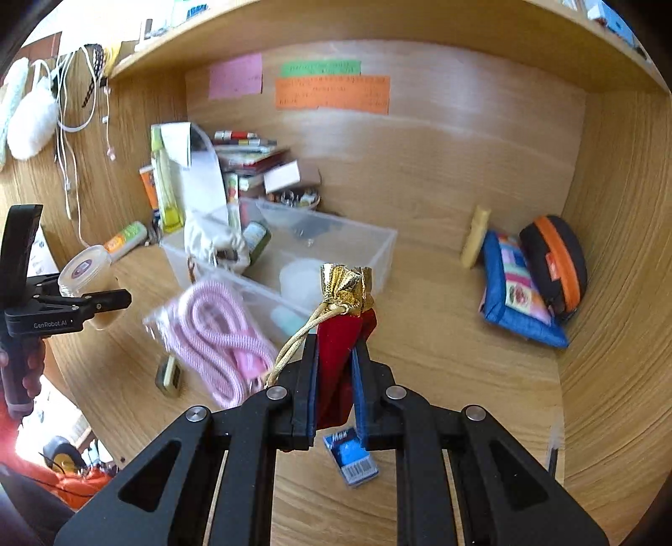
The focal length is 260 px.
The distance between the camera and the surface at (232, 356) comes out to 20.6 centimetres.
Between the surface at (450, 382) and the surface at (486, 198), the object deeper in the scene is the surface at (486, 198).
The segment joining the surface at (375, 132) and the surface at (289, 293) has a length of 29.0 centimetres.
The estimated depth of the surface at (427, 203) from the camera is 40.1 centimetres.
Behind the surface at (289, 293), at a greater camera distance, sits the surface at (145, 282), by 4.9 centimetres.
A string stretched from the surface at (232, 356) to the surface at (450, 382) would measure 21.0 centimetres.
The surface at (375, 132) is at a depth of 36.8 centimetres.
